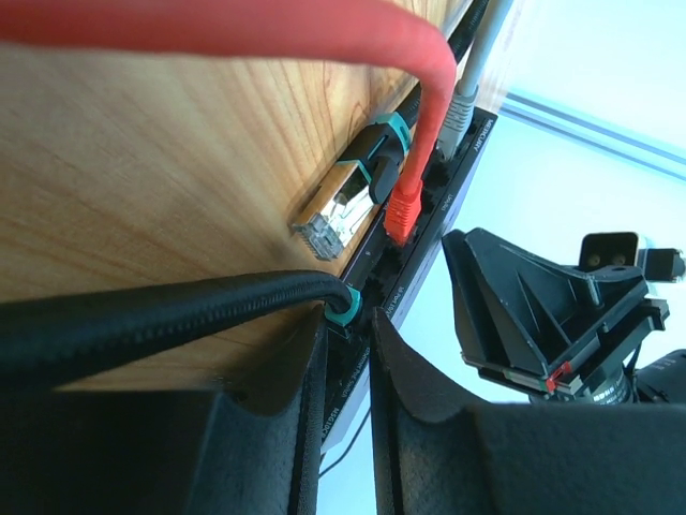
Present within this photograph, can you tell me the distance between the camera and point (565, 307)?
238 millimetres

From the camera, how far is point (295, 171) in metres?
0.085

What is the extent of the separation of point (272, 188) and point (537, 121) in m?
0.604

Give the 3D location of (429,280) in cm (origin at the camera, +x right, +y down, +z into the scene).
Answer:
(10.5, 2.7, 55.8)

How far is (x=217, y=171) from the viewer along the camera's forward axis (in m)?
0.062

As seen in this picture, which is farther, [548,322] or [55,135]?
[548,322]

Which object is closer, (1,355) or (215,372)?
(1,355)

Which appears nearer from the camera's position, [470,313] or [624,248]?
[470,313]

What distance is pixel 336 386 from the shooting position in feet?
0.478

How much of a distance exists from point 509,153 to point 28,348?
630 mm

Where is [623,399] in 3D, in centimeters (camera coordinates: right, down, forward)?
(16.5, 8.4, 24.9)

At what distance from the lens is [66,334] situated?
4.3cm

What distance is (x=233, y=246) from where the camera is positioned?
7.6 cm

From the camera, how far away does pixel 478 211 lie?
577 millimetres

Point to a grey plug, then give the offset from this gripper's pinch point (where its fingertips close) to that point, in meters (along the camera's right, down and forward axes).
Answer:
[459, 107], offset (0.040, -0.075, 0.000)

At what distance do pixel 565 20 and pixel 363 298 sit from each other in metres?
0.458

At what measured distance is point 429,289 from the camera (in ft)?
1.820

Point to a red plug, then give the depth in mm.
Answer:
(404, 215), 142 mm

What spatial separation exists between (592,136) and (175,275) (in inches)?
25.16
